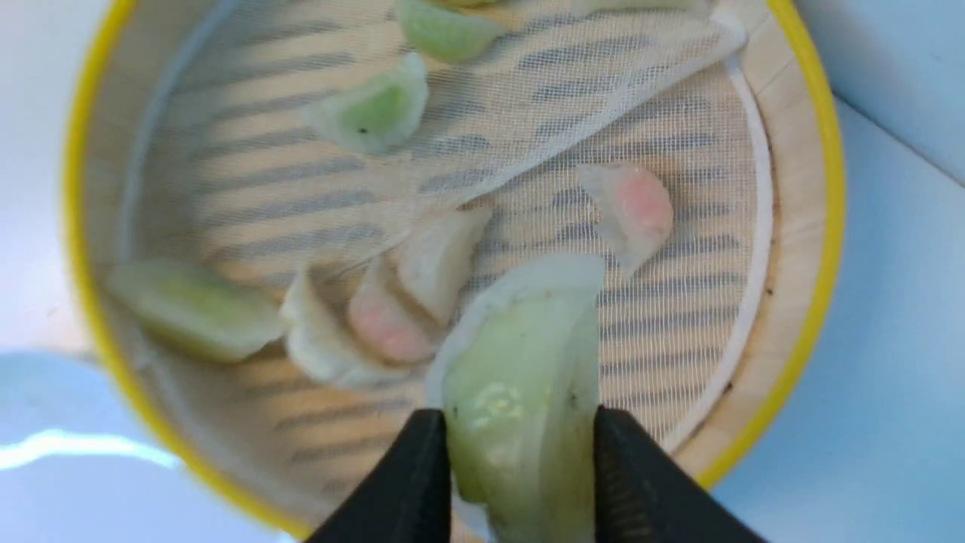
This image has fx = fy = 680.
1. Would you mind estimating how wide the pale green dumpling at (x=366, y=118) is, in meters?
0.024 m
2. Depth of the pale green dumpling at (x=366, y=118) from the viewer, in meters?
0.249 m
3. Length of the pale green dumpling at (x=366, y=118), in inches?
1.7 in
